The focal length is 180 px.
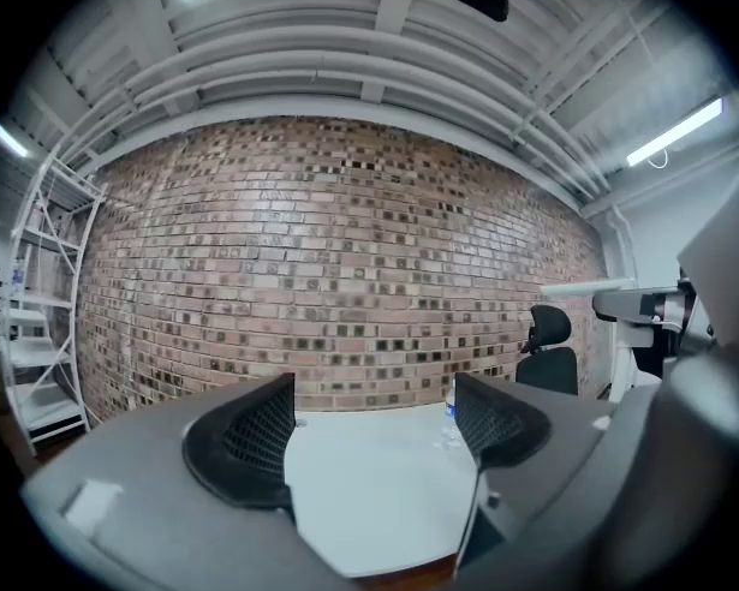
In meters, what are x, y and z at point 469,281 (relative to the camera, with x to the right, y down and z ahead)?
(0.510, -0.070, 0.851)

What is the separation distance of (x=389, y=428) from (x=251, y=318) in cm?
67.4

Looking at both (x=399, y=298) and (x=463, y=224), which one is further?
(x=463, y=224)

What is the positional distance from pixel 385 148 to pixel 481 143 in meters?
0.898

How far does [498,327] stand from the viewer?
0.854 m

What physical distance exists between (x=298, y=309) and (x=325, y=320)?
0.115 metres

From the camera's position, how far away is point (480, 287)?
85.9 centimetres

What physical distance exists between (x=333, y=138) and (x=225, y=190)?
2.108 ft

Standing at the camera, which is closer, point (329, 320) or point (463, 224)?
point (329, 320)

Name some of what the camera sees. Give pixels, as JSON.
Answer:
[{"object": "white table", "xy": [374, 493]}]

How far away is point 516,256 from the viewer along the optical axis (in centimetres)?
94.1

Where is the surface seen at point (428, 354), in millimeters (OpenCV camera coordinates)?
(263, 269, 770)

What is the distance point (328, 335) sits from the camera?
2.325 feet

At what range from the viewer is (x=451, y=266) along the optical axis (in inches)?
33.16

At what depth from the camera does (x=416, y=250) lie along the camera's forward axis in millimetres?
818

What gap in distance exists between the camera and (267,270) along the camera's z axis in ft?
2.273

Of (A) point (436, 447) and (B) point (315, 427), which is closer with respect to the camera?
(A) point (436, 447)

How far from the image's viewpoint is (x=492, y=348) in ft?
2.734
